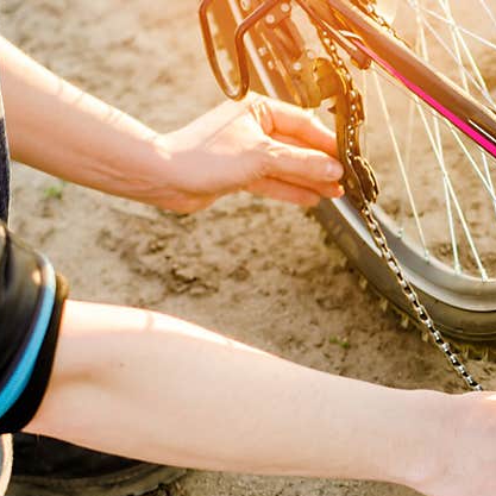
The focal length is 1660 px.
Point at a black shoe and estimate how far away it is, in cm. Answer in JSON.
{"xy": [80, 475], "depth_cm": 128.2}
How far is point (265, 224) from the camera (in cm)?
151.7
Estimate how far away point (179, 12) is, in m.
1.743
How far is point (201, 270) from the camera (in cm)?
147.2
